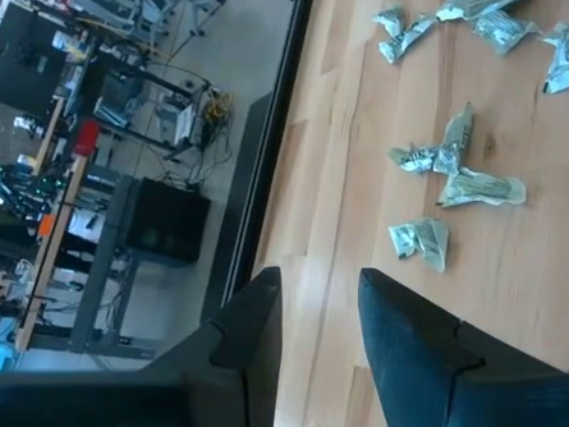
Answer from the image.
### Could you figure out which of the spot at pixel (161,129) and the spot at pixel (92,45) is farther away? Reply in plain English.
Of the spot at pixel (161,129) and the spot at pixel (92,45), the more remote from the camera is the spot at pixel (161,129).

### The spot at pixel (472,50) or the spot at pixel (327,272), farther from camera? Reply in plain English.
Between the spot at pixel (472,50) and the spot at pixel (327,272), the greater distance from the camera belongs to the spot at pixel (327,272).

### Is the spot at pixel (124,225) at a shallower depth than the spot at pixel (133,132)?
Yes.

